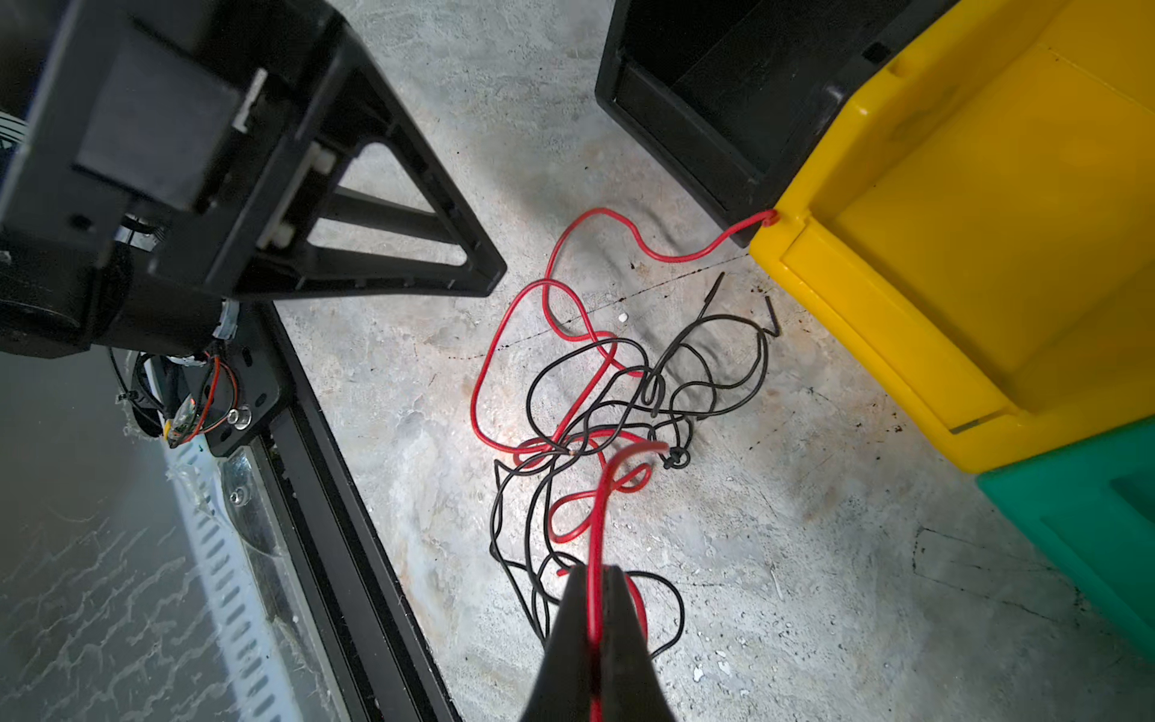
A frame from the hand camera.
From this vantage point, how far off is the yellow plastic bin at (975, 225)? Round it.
That's 19 centimetres.

